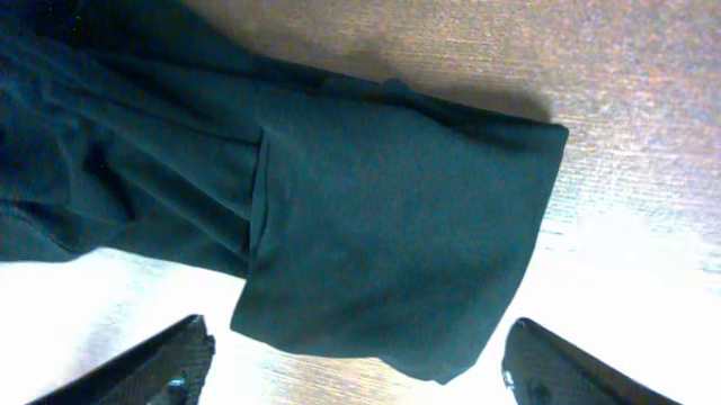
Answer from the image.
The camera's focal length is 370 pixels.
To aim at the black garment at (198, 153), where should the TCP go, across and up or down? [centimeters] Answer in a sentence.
Lining the jaws up with the black garment requires a translation of 9.1 centimeters left and 0.9 centimeters up.
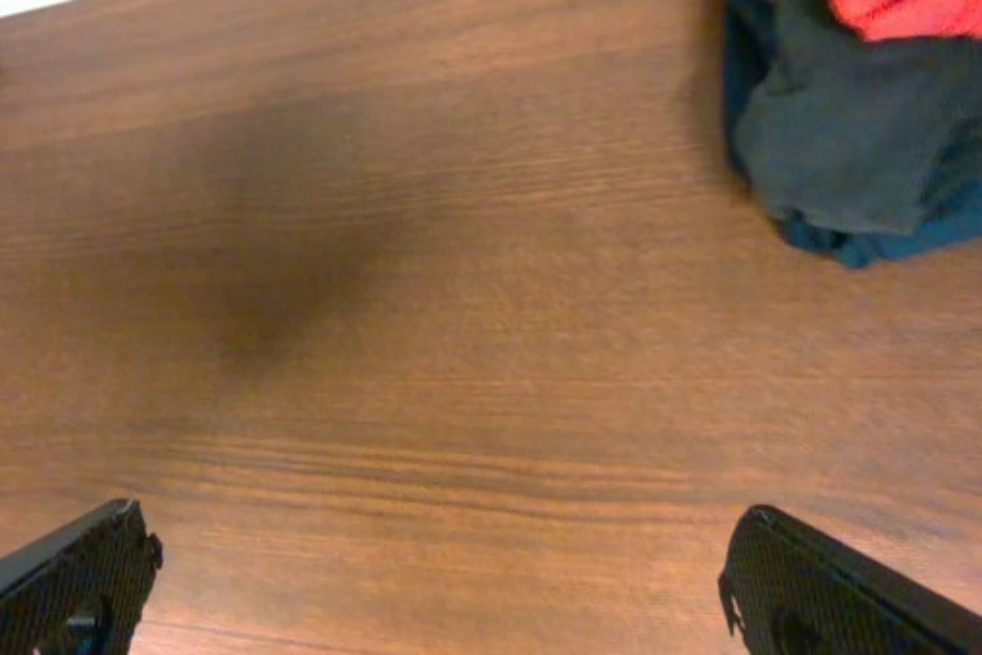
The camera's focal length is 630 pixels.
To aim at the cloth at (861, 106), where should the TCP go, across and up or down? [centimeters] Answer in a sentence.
Lining the jaws up with the cloth at (861, 106) requires a translation of 17.8 centimeters right and 3.9 centimeters up.
